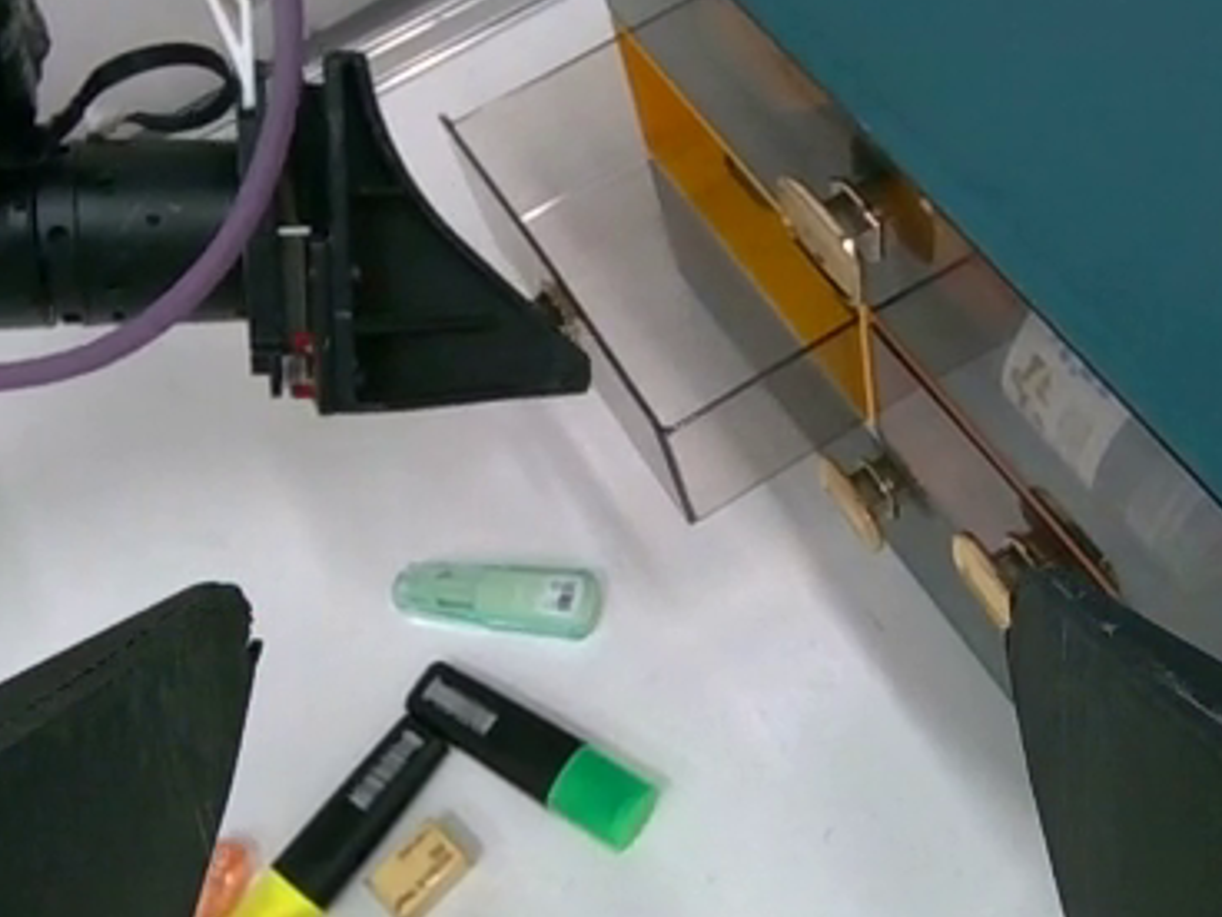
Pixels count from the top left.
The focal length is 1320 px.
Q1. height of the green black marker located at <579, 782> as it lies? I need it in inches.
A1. 0.6

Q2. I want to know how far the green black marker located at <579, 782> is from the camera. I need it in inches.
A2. 18.5

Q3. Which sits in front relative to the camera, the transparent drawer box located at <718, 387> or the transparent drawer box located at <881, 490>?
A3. transparent drawer box located at <881, 490>

